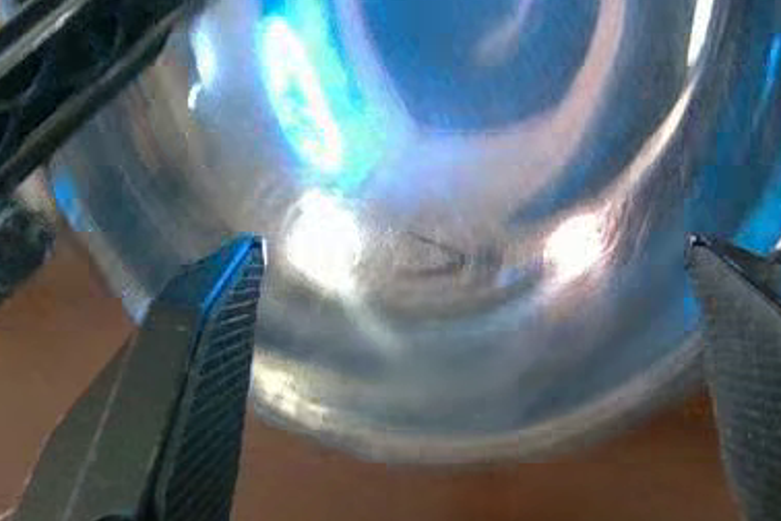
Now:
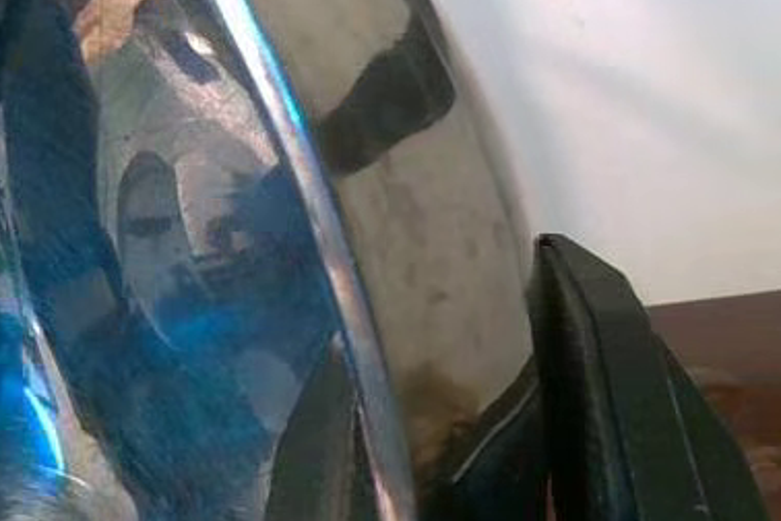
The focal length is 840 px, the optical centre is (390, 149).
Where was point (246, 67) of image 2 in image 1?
moved
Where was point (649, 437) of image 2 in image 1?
on the gripper
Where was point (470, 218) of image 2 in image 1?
moved
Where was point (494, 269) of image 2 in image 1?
moved
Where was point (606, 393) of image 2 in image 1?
on the gripper
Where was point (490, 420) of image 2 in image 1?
on the gripper
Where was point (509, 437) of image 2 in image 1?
on the gripper
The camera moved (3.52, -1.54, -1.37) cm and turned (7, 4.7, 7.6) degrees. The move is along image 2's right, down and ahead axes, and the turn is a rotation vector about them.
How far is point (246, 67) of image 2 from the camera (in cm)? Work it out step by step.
In image 1: it moved, so can't triangulate
Depth by eye: about 5.9 cm
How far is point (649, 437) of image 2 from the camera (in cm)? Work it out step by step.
In image 1: it moves with the camera, so can't triangulate
Depth by eye: about 6.9 cm
